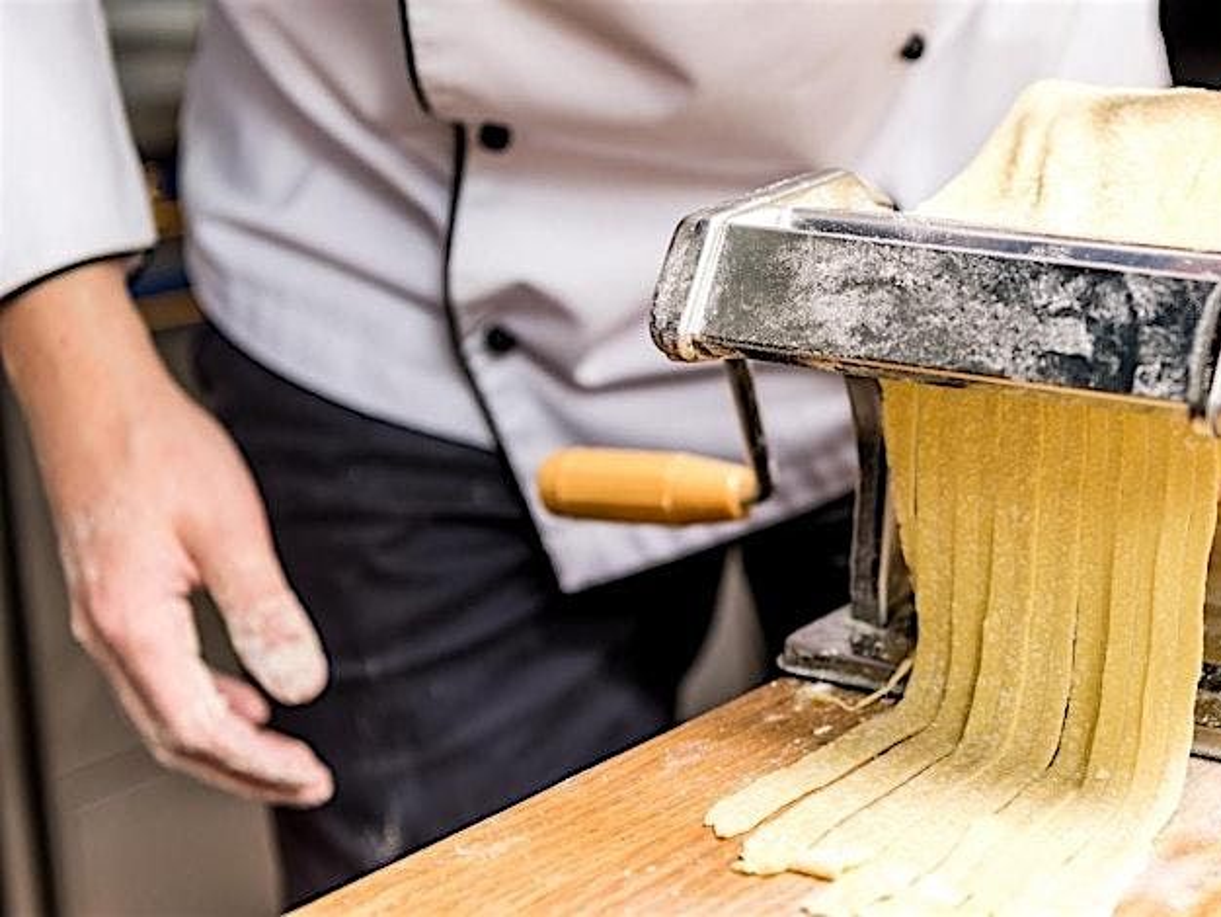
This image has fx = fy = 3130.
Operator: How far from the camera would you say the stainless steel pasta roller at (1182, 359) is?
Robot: ~28.8 in
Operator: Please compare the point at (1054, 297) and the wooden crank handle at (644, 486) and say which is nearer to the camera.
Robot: The point at (1054, 297)
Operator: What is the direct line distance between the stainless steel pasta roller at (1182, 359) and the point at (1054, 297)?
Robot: ~1.4 in
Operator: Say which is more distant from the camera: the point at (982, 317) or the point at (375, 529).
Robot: The point at (375, 529)
